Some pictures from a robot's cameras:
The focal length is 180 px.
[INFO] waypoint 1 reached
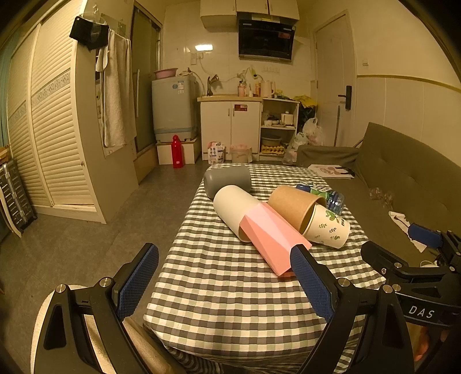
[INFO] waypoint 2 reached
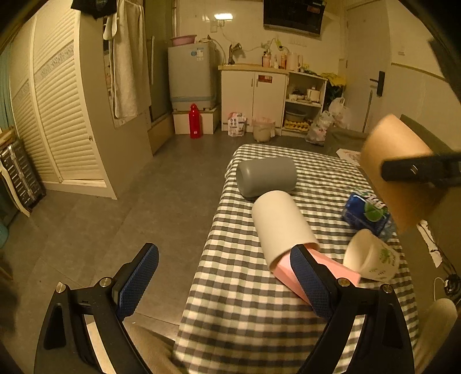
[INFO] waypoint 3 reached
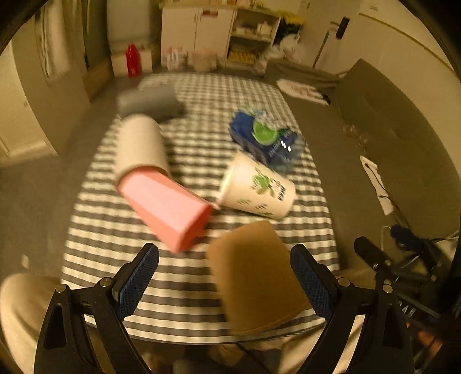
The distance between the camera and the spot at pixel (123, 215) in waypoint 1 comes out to 121.6 cm.
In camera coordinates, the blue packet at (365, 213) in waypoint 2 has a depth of 23.4 cm.
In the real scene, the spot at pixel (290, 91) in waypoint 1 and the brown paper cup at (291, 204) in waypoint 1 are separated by 247.3 cm, point to point.
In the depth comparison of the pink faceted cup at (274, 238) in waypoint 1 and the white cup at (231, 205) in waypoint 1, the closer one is the pink faceted cup.
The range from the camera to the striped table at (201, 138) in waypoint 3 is 29.3 cm.
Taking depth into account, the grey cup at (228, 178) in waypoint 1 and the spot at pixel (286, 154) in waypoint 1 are 192.6 cm apart.
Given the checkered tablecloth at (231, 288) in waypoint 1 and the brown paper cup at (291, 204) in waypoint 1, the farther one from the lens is the brown paper cup.
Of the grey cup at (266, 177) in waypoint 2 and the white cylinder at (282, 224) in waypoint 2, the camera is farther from the grey cup.
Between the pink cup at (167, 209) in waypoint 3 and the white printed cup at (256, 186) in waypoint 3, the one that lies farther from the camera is the white printed cup.
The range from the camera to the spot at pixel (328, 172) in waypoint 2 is 41.9 cm.
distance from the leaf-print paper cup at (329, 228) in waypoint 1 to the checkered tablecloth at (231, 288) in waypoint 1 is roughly 18.0 cm
